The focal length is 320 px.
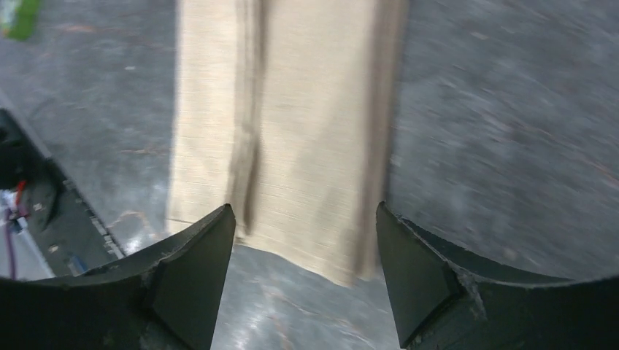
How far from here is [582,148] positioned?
5.45 inches

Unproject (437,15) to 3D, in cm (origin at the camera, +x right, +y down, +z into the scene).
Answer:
(6.9, -8.5, 16.6)

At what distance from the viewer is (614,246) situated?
0.441ft

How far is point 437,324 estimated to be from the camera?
78 millimetres

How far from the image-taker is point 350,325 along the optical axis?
7.73 inches

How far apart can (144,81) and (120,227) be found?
0.15 metres

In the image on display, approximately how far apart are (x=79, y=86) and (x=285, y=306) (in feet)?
1.08

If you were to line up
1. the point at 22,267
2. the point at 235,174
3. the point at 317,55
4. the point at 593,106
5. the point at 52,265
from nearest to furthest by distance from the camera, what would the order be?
the point at 593,106 → the point at 317,55 → the point at 235,174 → the point at 52,265 → the point at 22,267

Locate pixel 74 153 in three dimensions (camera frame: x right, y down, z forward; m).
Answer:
(-0.267, -0.026, 0.358)

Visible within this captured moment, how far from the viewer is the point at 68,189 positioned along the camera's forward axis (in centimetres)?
36.7

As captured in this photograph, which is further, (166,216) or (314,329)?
(166,216)

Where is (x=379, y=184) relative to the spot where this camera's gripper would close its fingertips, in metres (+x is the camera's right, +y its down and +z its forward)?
(0.043, -0.012, 0.035)

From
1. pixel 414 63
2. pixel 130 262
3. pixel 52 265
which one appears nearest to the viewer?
pixel 130 262

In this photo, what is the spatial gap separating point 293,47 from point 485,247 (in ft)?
0.54

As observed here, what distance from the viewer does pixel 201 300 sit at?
10.1 cm

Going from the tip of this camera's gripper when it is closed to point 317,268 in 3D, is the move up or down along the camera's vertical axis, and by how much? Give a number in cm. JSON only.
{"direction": "down", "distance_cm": 4.0}

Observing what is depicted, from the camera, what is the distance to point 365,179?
18.7cm

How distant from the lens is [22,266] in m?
0.43

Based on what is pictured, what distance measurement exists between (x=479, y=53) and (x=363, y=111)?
0.07 m

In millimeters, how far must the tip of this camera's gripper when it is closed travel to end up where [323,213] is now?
51

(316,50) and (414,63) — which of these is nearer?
(414,63)

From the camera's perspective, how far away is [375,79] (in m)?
0.18

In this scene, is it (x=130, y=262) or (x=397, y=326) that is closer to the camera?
(x=130, y=262)

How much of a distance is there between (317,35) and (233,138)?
0.09 m

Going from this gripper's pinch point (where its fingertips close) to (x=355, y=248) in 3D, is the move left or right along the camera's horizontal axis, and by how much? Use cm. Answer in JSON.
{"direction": "right", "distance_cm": 2.9}

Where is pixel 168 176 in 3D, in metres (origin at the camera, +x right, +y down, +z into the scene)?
(-0.122, 0.000, 0.277)

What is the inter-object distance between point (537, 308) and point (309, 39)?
0.19m
